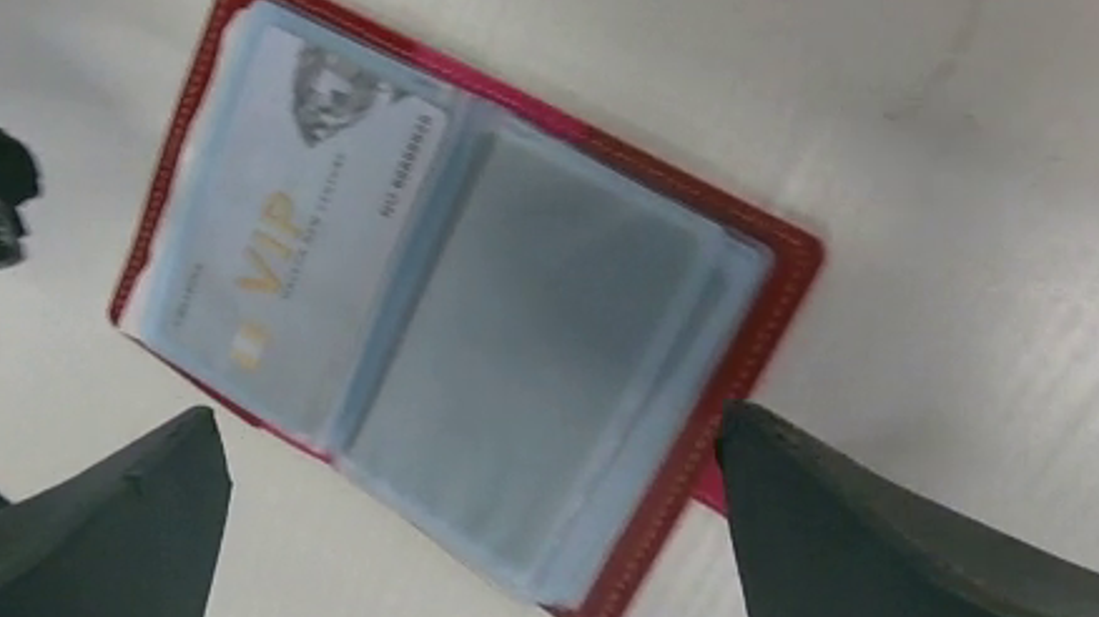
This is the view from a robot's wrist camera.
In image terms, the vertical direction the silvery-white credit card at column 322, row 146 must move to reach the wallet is down.
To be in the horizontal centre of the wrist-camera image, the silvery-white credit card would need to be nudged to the right.
